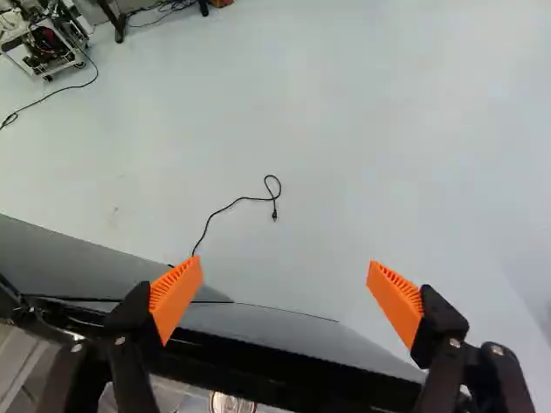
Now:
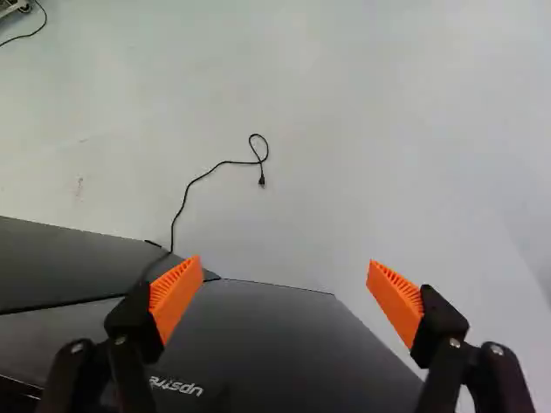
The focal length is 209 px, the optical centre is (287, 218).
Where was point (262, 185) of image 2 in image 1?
[274, 219]
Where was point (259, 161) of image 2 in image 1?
[273, 198]
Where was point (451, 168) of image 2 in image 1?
[443, 208]
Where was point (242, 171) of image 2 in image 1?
[257, 206]
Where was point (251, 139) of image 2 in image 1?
[266, 179]
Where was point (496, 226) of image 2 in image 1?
[488, 261]
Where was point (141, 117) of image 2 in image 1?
[174, 158]
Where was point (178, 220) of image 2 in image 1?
[199, 247]
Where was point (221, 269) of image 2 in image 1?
[235, 294]
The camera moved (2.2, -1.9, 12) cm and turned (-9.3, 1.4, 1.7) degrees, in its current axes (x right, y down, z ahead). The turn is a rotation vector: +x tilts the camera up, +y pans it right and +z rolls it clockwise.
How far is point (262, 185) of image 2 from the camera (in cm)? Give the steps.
Same point in image 1: (274, 219)
Lens distortion: small
With the camera's turn undone = (274, 219) rotated by (9.3, -1.4, -1.7) degrees = (268, 185)
Shift in x = 268 - 262 = 6 px, too small to triangulate
Depth by eye ≈ 100.0 cm
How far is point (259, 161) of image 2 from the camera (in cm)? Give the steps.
Same point in image 1: (273, 198)
Lens distortion: small
With the camera's turn undone = (273, 198) rotated by (9.3, -1.4, -1.7) degrees = (266, 163)
Shift in x = 266 - 259 = 7 px, too small to triangulate
Depth by eye ≈ 102.9 cm
